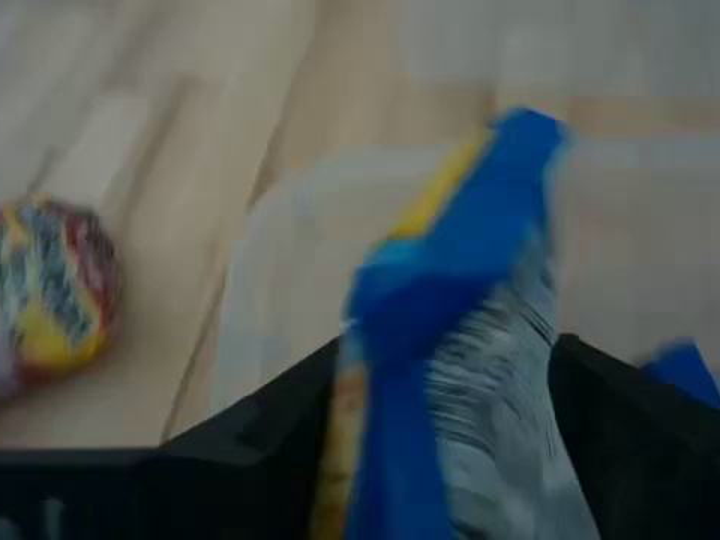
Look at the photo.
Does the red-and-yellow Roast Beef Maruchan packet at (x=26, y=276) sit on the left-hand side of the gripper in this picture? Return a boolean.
true
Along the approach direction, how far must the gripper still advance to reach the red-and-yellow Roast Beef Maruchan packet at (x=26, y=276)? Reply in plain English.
Approx. 118 millimeters.
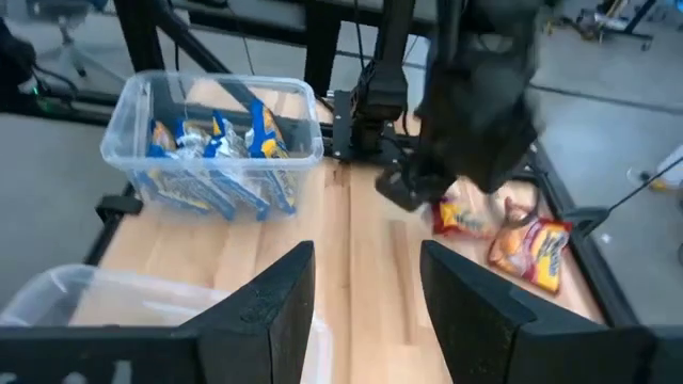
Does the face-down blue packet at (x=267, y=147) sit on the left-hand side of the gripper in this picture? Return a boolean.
true
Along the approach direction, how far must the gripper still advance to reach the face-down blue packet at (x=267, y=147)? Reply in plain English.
Approx. 370 millimeters.
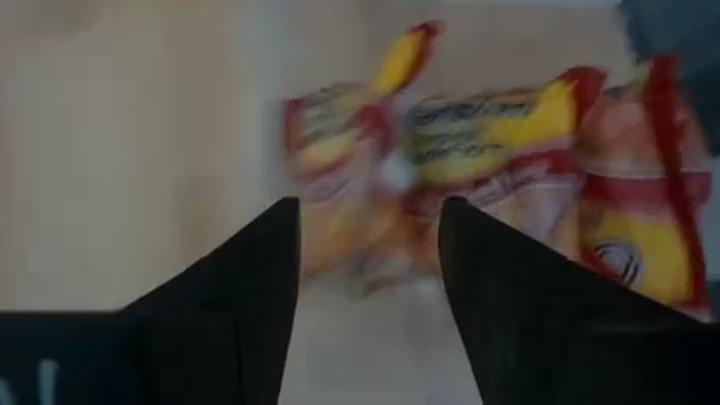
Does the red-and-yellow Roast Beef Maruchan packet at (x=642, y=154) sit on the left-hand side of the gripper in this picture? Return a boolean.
false
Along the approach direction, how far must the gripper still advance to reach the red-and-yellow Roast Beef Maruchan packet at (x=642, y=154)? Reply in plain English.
Approx. 108 millimeters.
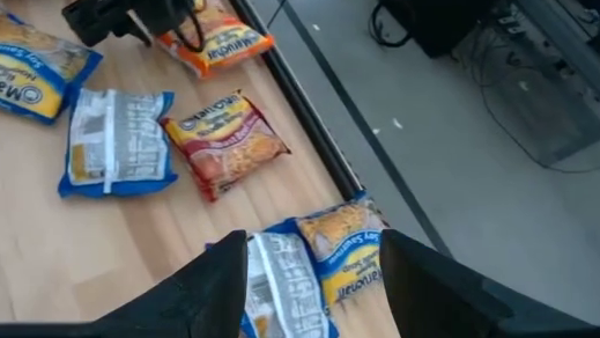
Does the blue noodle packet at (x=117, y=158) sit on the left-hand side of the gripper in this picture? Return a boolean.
true
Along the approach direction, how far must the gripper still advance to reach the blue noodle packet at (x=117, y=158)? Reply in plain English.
Approx. 273 millimeters.
